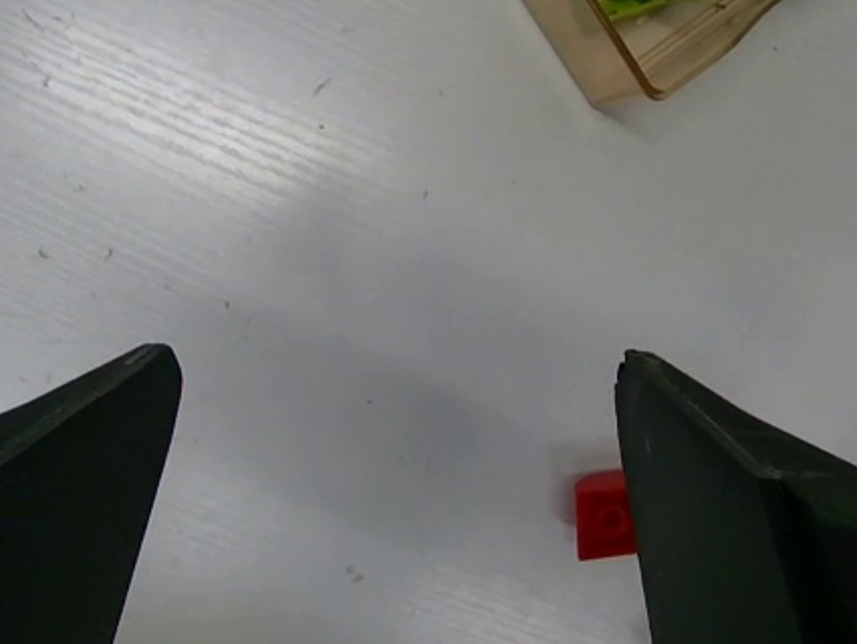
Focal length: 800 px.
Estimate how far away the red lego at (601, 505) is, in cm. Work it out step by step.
Real size: about 3.6 cm
Opposite edges: (596, 473), (609, 556)
Size in pixels = sqrt((609 - 596)^2 + (556 - 473)^2) = 84 px
Distance from the camera = focal length * real size / size in pixels = 800 * 3.6 / 84 = 34.3 cm
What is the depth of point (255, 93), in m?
0.33
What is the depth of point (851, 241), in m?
0.37
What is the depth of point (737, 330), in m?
0.36
